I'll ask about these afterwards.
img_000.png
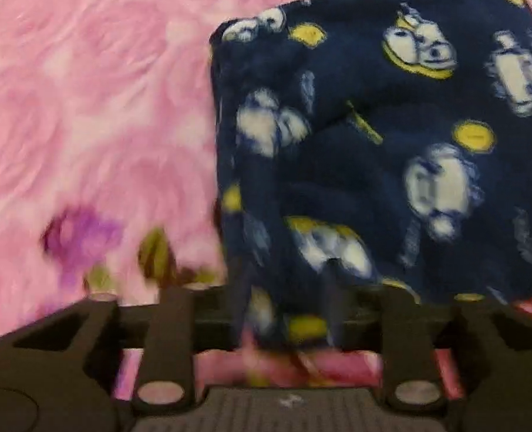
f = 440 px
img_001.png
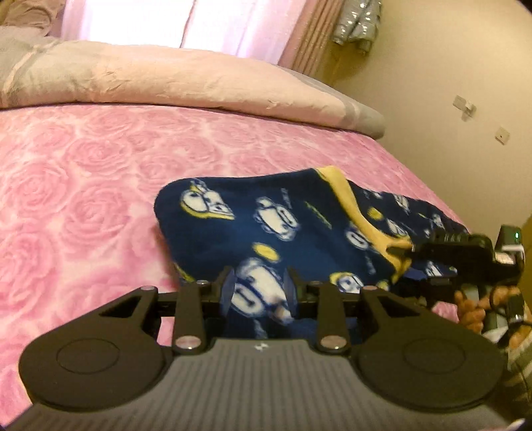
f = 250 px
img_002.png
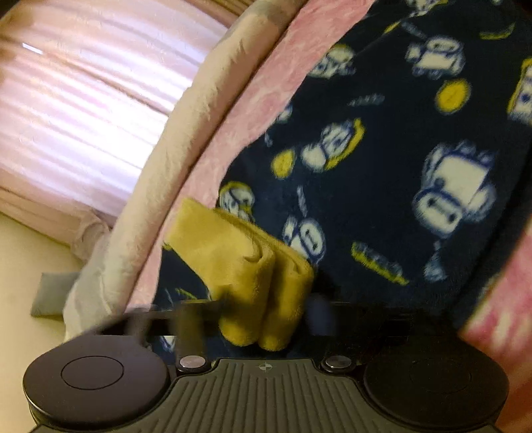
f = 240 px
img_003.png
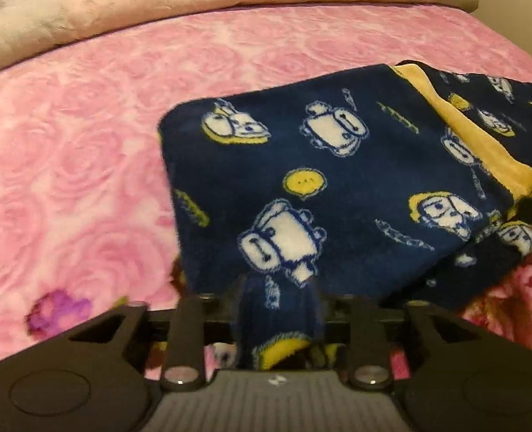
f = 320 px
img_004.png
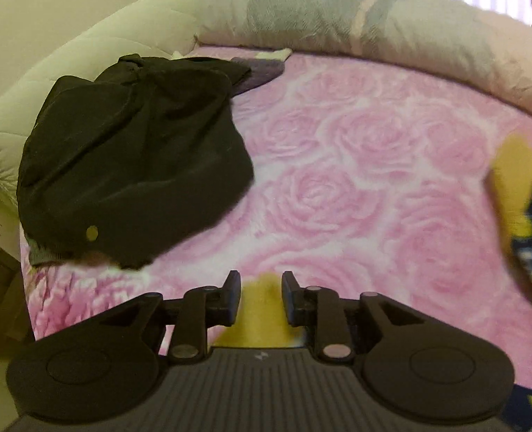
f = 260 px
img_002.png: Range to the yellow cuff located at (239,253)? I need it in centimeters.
That's 12.6 centimeters.
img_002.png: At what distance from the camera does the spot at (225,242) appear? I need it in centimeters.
13.6 centimeters or so.
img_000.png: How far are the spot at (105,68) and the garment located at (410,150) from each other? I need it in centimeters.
Roughly 24.7 centimeters in a straight line.
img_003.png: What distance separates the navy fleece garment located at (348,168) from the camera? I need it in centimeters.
23.6 centimeters.
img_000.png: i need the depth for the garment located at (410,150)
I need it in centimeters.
About 26.8 centimeters.
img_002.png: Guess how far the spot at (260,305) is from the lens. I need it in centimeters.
12.5 centimeters from the camera.
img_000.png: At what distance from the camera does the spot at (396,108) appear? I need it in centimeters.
I'd say 27.3 centimeters.
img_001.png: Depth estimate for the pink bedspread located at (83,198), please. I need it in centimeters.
Roughly 25.9 centimeters from the viewpoint.
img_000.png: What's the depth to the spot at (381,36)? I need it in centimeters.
It's roughly 27.5 centimeters from the lens.
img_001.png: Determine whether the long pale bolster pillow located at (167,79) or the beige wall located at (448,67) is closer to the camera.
I'd say the long pale bolster pillow.
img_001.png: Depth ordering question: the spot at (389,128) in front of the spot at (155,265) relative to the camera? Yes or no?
No
